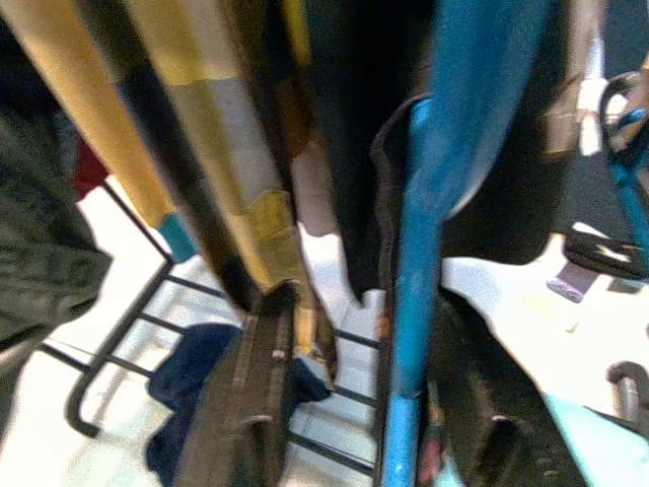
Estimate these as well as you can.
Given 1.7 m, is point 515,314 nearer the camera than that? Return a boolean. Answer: True
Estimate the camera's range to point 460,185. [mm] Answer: 68 mm
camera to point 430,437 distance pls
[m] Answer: 0.102 m
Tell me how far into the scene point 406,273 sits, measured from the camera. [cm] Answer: 7.5 cm
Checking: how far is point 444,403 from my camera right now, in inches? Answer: 3.2 in
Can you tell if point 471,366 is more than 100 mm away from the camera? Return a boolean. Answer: False
